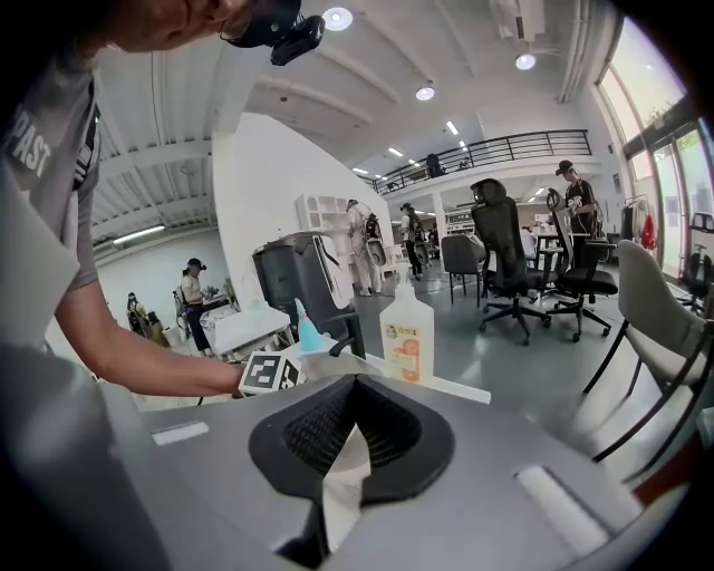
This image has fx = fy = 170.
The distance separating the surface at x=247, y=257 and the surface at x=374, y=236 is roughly 1.79 meters.
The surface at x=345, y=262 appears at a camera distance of 3.04 meters.
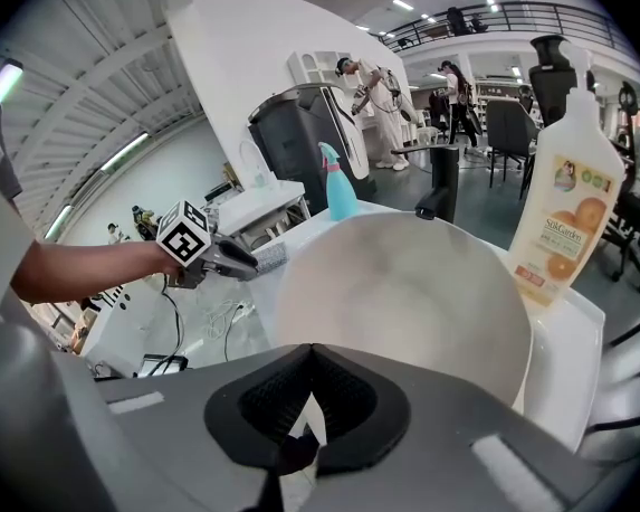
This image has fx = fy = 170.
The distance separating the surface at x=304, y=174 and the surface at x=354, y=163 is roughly 0.44 meters.
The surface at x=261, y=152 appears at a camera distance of 1.28 meters.
